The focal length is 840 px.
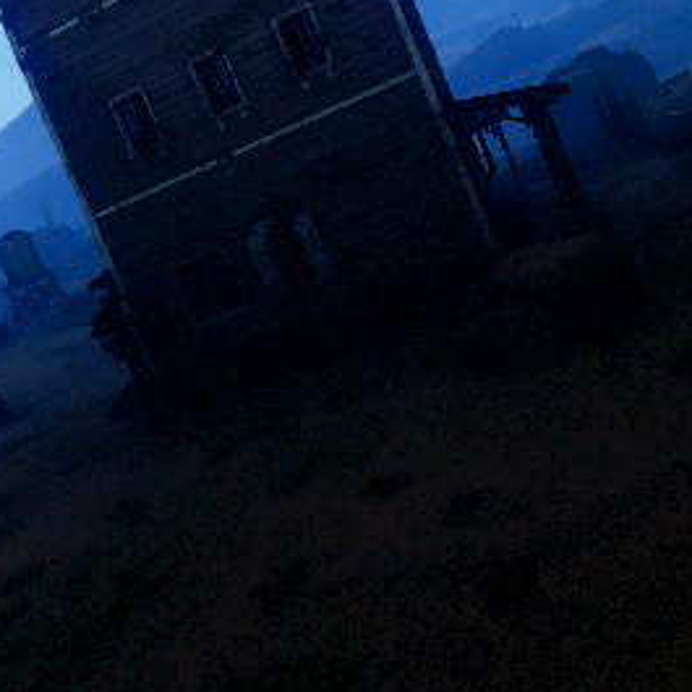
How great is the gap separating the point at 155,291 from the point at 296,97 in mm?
5314

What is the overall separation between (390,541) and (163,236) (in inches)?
440

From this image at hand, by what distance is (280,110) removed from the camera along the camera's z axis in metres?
16.9

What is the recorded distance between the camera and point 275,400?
16.4 meters

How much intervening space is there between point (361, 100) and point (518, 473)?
981cm

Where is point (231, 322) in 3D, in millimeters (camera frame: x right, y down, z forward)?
(-2586, -553, 18261)

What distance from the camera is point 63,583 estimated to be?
11.7 meters

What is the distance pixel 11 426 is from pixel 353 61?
20.5m

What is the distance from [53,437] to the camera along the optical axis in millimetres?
24084

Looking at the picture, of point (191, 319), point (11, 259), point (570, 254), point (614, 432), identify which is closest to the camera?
point (614, 432)

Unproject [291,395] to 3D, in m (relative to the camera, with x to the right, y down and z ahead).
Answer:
(-1.13, 0.92, 16.42)

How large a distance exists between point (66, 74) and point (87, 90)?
60cm

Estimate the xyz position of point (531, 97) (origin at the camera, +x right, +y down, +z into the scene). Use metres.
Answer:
(3.48, -4.77, 15.88)

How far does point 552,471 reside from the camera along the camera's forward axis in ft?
29.1

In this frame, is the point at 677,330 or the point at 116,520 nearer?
the point at 677,330

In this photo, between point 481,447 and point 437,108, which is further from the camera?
point 437,108

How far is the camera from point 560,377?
1159cm

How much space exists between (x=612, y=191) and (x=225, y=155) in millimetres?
12479

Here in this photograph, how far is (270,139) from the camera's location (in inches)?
671

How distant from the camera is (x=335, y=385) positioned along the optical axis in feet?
50.6

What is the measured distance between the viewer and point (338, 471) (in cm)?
1148

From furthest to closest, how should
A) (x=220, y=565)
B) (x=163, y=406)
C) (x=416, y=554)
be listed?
(x=163, y=406), (x=220, y=565), (x=416, y=554)
